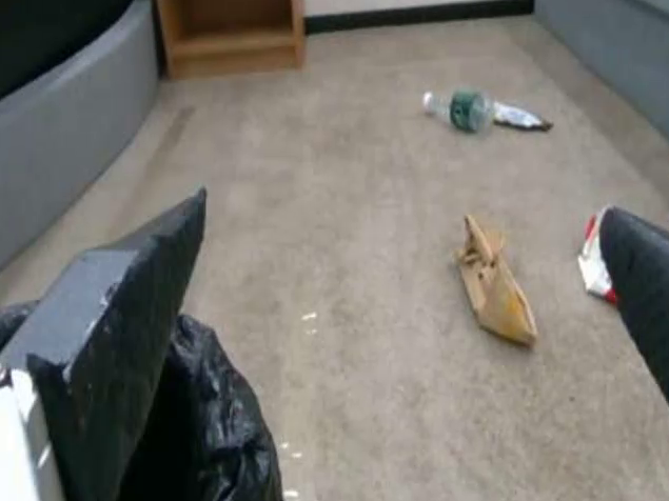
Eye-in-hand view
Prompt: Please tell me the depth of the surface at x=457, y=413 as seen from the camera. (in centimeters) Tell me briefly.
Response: 58.7 centimeters from the camera.

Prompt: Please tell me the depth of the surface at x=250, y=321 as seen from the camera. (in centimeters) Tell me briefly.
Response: 73.5 centimeters from the camera.

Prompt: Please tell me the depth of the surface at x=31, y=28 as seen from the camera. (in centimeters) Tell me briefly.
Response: 96.7 centimeters from the camera.

